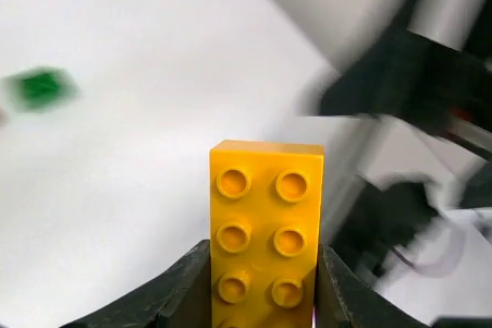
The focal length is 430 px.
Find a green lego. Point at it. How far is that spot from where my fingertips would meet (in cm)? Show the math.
Where the fingertips would meet: at (264, 252), depth ≈ 14.9 cm
Green lego: at (38, 88), depth ≈ 44.4 cm
Ahead = object depth - fingertip depth = 44.4 - 14.9 = 29.5 cm
Right of the fingertips ≈ -24.9 cm
Down from the fingertips ≈ -13.8 cm
Total distance = √(ahead² + right² + down²) = √(29.5² + (-24.9)² + (-13.8)²) = 41.0 cm
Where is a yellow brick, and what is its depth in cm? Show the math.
Position in the image: (266, 184)
Edge pixels: (212, 244), (317, 250)
Size in pixels = √((317 - 212)² + (250 - 244)²) = 105 px
Physical size ≈ 3.1 cm
Distance = focal length · physical size / size in pixels = 430 · 3.1 / 105 = 12.7 cm
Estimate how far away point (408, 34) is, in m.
0.241
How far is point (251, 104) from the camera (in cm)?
62.6
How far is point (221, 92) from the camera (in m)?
0.601
